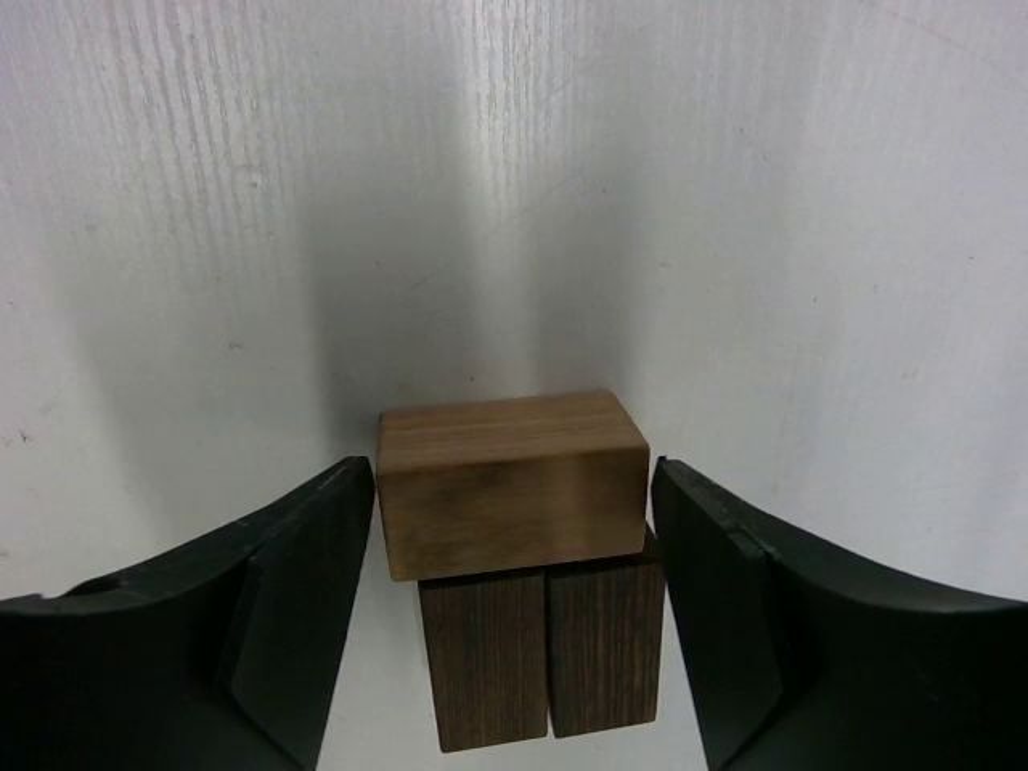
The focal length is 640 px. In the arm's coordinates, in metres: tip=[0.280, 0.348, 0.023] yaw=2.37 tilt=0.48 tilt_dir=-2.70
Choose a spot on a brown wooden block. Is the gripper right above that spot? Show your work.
Brown wooden block: pixel (519, 482)
Spot straight below the gripper: (508, 471)
Gap right in the picture ≈ 0.001 m
Gap up in the picture ≈ 0.005 m
Picture right, in the arm's axes = (cos(yaw), sin(yaw)) = (cos(2.37), sin(2.37)) = (-0.717, 0.697)
Picture up, in the arm's axes = (-sin(yaw), cos(yaw)) = (-0.697, -0.717)
Move = gap right × picture right + gap up × picture up = 0.001 × (-0.717, 0.697) + 0.005 × (-0.697, -0.717) = (-0.004, -0.003) m
Goal = tip + move = (0.280, 0.348) + (-0.004, -0.003) = (0.276, 0.345) m
Distance to move = √((-0.004)² + (-0.003)²) = 0.005 m
Lined up (within 0.02 m)? 0.005 < 0.02, so yes
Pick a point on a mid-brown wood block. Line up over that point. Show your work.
Mid-brown wood block: pixel (604, 603)
Spot straight below the gripper: (508, 471)
Gap right in the picture ≈ 0.021 m
Gap up in the picture ≈ -0.032 m
Picture right, in the arm's axes = (cos(yaw), sin(yaw)) = (cos(2.37), sin(2.37)) = (-0.717, 0.697)
Picture up, in the arm's axes = (-sin(yaw), cos(yaw)) = (-0.697, -0.717)
Move = gap right × picture right + gap up × picture up = 0.021 × (-0.717, 0.697) + (-0.032) × (-0.697, -0.717) = (0.007, 0.038) m
Goal = tip + move = (0.280, 0.348) + (0.007, 0.038) = (0.287, 0.386) m
Distance to move = √(0.007² + 0.038²) = 0.039 m
Lined up to begin with (within 0.02 m)? 0.039 ≥ 0.02, so no
